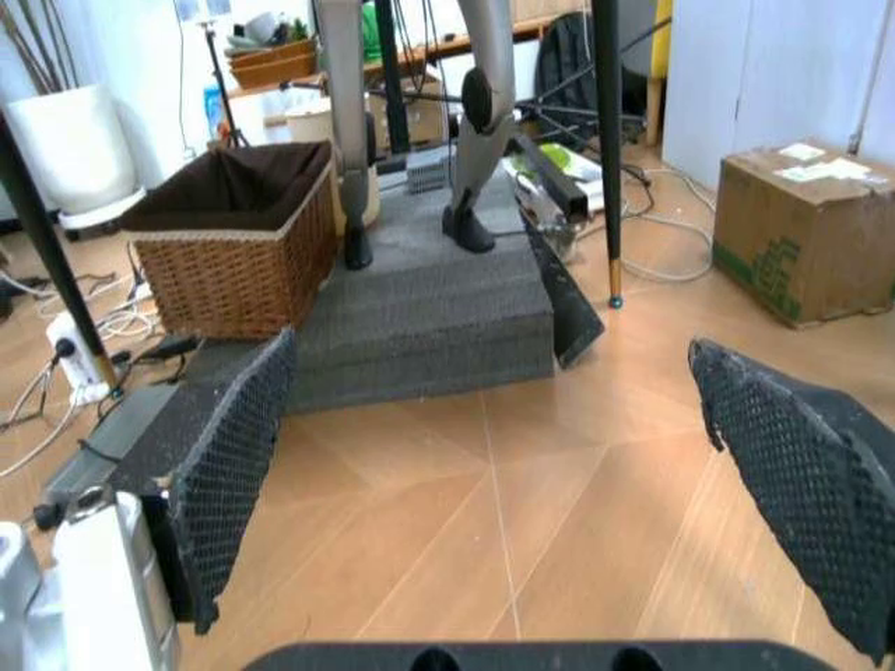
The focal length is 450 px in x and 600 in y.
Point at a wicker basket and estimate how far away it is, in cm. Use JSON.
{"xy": [231, 283], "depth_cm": 91.3}
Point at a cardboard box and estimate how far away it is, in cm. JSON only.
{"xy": [806, 210], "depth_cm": 85.7}
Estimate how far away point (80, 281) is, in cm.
178.8
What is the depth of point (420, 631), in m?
0.594
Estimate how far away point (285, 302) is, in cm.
93.2
